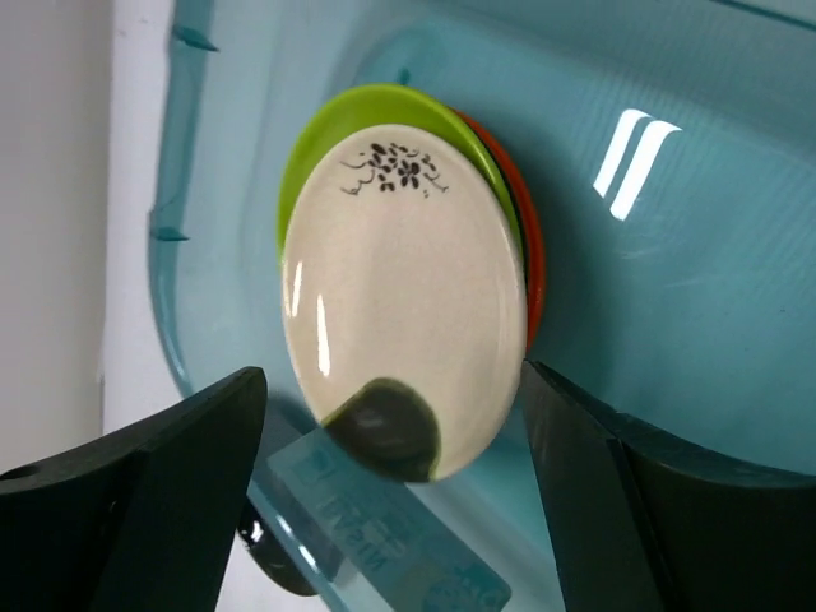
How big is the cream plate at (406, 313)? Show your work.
Actual size ≈ 14.4 cm
Edges: (396, 126), (411, 481)
Apparent size = √((411 - 396)² + (481 - 126)²) = 355 px
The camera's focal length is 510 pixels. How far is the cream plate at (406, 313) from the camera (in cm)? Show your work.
Distance from the camera = focal length · actual size / apparent size = 510 · 14.4 / 355 = 20.7 cm
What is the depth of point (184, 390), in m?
0.271
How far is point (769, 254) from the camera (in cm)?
16.1
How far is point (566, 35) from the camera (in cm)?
19.1
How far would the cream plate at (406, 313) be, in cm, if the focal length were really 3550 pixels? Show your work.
Distance from the camera = focal length · actual size / apparent size = 3550 · 14.4 / 355 = 144.0 cm
